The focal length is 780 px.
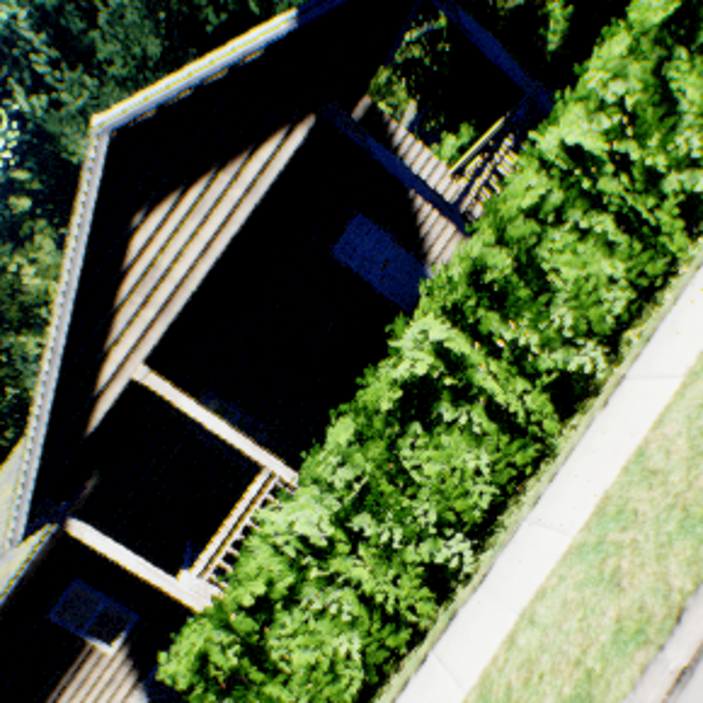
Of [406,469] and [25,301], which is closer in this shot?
[406,469]

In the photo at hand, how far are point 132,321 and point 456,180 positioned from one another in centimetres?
899

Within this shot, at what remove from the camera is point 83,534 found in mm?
11875

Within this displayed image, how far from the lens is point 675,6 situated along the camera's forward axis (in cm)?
865

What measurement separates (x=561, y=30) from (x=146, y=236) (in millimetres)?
12995

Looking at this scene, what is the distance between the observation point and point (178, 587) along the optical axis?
1202 centimetres

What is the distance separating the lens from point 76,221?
11.7 m

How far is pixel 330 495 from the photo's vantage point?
7.98 metres

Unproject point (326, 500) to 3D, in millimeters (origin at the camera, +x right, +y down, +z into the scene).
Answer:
(-253, 1589, 7970)

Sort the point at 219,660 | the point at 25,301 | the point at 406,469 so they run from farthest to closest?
the point at 25,301
the point at 406,469
the point at 219,660

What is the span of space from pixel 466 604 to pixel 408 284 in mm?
11445

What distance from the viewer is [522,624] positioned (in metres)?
6.29

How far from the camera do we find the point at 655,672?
448 centimetres

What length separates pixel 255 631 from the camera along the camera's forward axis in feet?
25.1

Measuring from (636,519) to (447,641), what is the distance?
98.0 inches

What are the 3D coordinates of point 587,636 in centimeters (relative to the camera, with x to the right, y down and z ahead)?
(176, 212, 536)

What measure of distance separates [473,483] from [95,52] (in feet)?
169

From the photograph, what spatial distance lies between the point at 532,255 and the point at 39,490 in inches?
315

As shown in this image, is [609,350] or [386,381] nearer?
[386,381]

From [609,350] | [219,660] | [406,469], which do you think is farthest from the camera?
[609,350]

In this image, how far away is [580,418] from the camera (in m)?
8.42

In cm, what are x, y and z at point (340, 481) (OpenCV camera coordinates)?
(-10, 140, 805)

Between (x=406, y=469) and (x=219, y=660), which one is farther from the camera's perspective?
(x=406, y=469)
